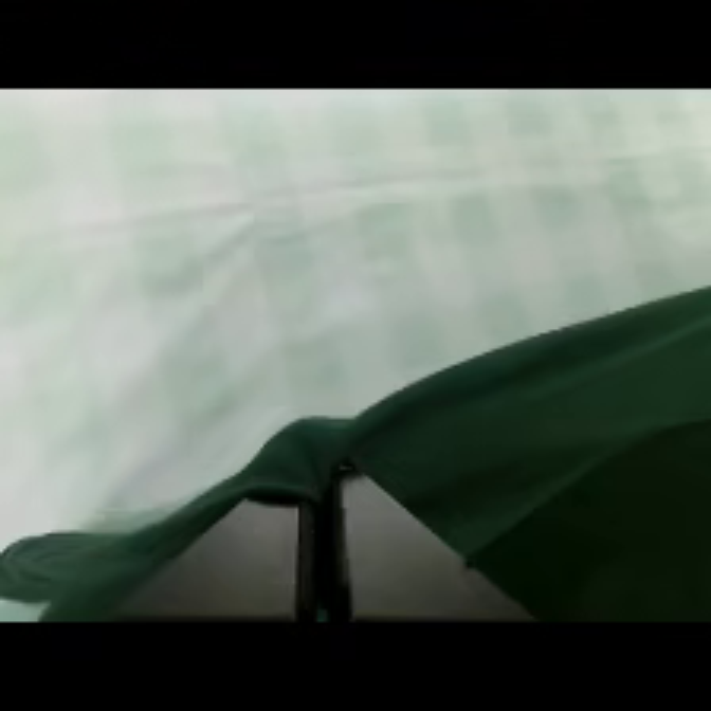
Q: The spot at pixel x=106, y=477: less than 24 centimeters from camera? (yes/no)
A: No.
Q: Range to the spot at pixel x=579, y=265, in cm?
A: About 59 centimeters.
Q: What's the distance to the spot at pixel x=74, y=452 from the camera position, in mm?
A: About 429 millimeters.
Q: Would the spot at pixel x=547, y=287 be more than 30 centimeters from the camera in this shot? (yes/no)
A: Yes.
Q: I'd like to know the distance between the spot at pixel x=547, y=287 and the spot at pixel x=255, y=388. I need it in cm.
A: About 24 centimeters.
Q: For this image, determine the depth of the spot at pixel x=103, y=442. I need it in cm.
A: About 44 centimeters.
